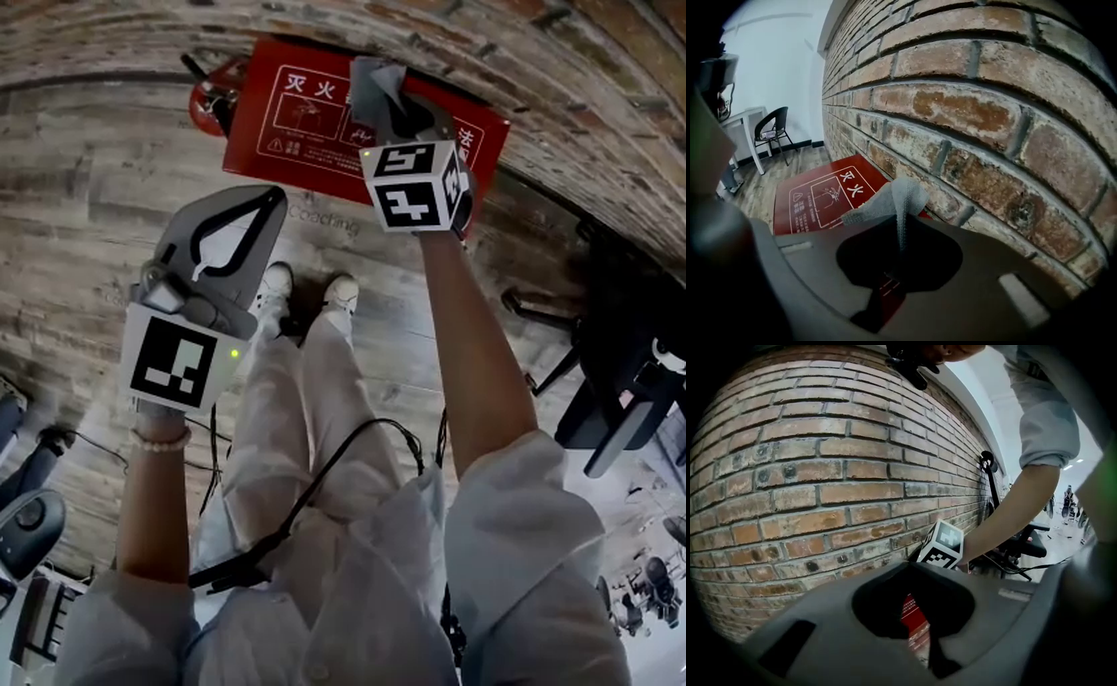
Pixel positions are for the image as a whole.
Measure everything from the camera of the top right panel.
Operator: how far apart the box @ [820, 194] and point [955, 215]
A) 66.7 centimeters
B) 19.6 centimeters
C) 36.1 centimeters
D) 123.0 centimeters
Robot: B
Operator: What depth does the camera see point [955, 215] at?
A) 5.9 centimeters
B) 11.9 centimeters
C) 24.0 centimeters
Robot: B
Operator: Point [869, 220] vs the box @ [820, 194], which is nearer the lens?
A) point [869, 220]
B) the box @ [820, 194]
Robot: A
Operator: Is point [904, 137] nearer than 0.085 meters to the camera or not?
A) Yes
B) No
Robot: B
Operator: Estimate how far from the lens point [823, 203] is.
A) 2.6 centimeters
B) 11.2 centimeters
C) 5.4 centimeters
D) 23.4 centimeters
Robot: B
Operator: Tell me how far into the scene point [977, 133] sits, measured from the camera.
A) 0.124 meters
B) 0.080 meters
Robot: B
